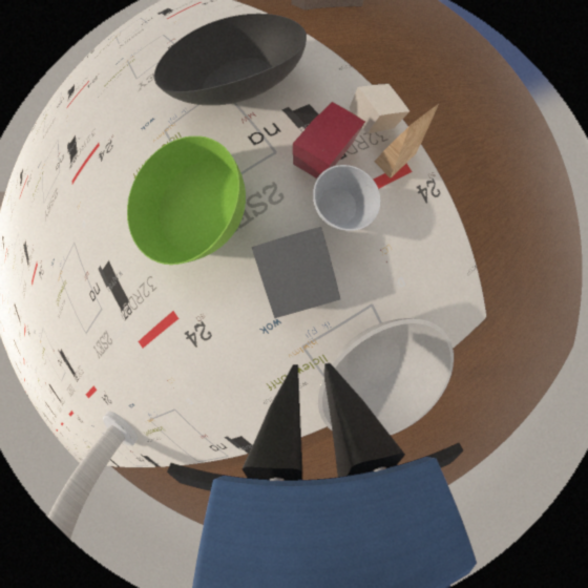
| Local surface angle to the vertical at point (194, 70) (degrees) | 39 |
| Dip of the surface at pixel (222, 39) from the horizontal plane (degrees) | 63 |
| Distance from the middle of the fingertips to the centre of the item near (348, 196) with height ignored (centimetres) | 12 |
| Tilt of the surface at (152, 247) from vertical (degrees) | 5 |
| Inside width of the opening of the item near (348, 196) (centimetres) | 5 |
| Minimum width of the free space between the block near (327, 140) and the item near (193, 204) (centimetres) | 5 |
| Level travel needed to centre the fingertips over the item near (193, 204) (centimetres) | 17 |
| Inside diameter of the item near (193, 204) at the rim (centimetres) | 11 |
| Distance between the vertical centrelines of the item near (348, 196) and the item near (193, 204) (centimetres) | 14 |
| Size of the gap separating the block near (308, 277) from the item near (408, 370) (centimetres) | 3 |
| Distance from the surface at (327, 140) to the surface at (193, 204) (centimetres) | 14 |
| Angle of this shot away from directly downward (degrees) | 12 |
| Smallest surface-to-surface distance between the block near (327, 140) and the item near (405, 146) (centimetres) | 3 |
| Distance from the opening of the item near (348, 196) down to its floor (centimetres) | 4 |
